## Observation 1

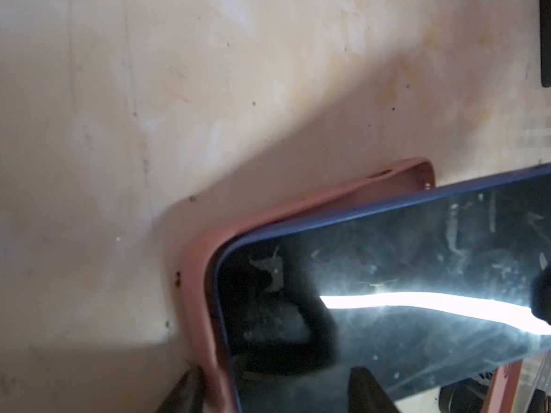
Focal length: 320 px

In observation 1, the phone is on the right.
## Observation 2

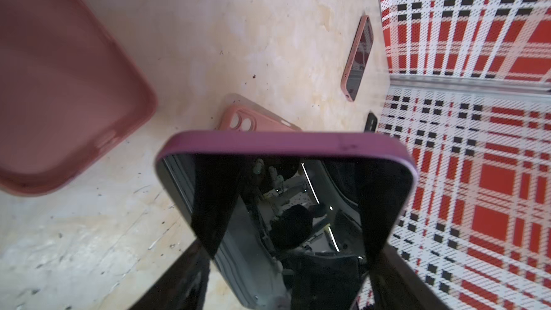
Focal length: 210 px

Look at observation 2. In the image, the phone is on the right.
